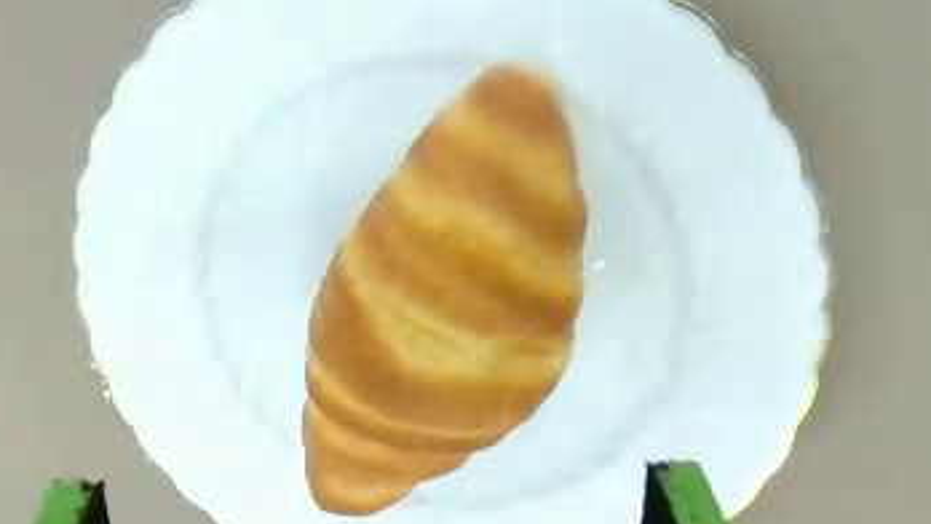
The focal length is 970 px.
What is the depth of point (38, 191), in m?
0.31
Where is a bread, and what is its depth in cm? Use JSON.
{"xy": [445, 284], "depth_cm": 23.3}
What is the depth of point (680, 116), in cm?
23.6
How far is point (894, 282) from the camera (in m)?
0.25
